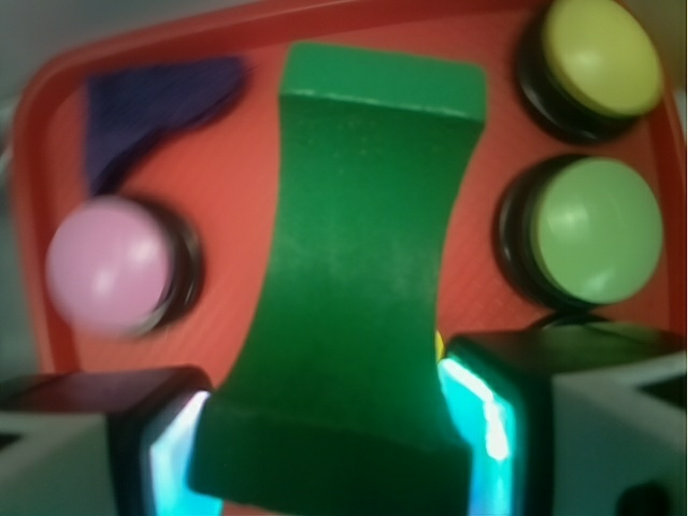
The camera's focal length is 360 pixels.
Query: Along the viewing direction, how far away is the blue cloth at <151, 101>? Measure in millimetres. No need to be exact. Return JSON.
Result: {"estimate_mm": 200}
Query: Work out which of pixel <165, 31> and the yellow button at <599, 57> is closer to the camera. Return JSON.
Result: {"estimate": "yellow button at <599, 57>"}
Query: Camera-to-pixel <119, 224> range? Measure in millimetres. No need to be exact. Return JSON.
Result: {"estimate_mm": 183}
